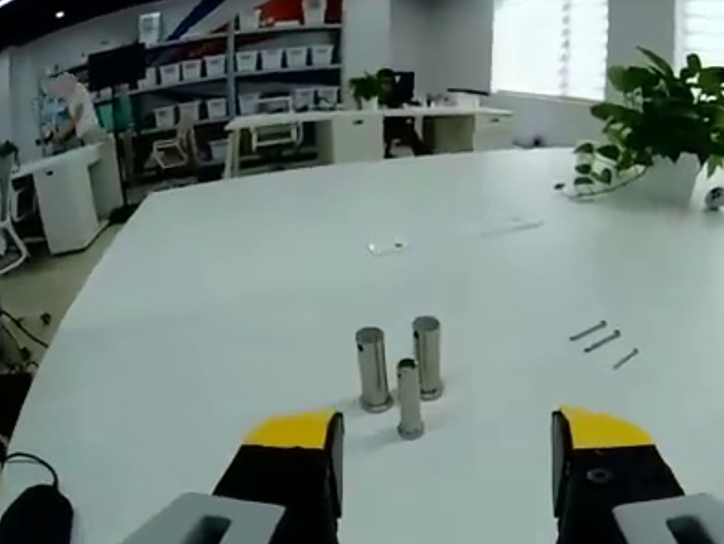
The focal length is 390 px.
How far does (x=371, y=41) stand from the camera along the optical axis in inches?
183.73

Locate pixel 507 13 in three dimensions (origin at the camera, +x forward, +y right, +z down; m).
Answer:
(3.308, 1.448, -2.789)

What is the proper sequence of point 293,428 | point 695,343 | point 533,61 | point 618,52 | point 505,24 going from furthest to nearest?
1. point 505,24
2. point 533,61
3. point 618,52
4. point 695,343
5. point 293,428

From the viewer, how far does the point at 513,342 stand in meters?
0.334

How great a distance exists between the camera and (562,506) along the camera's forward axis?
0.237 feet

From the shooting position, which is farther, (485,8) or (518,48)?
(485,8)

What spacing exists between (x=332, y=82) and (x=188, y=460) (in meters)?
5.234

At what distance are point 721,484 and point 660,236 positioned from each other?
19.64 inches

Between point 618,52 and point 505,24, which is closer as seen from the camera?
point 618,52

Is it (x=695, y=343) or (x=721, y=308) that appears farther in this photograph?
(x=721, y=308)

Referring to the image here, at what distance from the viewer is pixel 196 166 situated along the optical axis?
3.995 metres

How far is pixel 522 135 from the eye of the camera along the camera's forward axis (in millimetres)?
3473

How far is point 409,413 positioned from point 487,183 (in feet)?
2.296

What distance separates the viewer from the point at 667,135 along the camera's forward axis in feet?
1.910

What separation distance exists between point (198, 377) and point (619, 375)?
36.7cm

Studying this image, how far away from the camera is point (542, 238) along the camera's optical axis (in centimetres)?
53.5

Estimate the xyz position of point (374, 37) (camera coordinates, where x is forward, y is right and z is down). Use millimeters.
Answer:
(4664, 49, -3184)

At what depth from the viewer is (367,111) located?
297.5 centimetres

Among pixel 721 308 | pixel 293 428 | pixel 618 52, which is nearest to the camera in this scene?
pixel 293 428

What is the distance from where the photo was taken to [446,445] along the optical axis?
0.243 meters

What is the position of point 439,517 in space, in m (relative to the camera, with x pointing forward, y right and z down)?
(0.194, 0.038, 0.145)

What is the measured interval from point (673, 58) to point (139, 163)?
17.814ft

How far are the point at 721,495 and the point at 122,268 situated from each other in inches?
28.87
